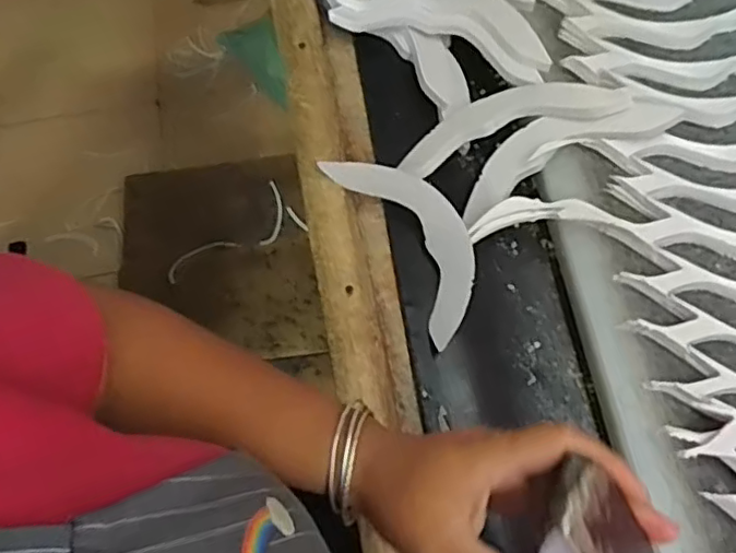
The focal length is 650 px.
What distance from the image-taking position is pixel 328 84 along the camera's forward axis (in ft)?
1.873

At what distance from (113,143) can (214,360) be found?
1.497 m

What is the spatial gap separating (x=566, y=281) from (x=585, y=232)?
4.2cm

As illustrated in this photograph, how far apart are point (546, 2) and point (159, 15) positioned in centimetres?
193.4

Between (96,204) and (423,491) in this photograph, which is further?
(96,204)

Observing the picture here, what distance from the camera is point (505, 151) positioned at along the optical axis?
540mm

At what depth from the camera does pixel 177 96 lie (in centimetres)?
177.2

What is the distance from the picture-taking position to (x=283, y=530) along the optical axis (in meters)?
0.273

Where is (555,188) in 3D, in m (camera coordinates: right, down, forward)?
(0.154, -0.072, 0.532)

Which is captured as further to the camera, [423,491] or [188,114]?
[188,114]

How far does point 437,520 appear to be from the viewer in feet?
1.023

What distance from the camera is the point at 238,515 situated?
0.261 meters

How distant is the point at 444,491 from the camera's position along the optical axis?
0.316 m

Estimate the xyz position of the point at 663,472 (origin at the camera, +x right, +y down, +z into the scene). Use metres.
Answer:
(0.205, 0.136, 0.450)

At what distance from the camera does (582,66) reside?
21.78 inches

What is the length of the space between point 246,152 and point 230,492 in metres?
1.448

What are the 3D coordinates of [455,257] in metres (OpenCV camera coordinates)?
(0.070, -0.015, 0.516)

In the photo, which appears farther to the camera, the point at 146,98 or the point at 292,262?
the point at 146,98

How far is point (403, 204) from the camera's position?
1.729ft

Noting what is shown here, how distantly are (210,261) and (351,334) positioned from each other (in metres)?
1.123

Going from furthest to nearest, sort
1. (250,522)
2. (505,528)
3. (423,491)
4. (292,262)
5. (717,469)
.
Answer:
(292,262) → (717,469) → (505,528) → (423,491) → (250,522)

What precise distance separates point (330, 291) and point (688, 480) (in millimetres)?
284

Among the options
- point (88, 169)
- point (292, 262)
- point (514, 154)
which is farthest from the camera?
point (88, 169)
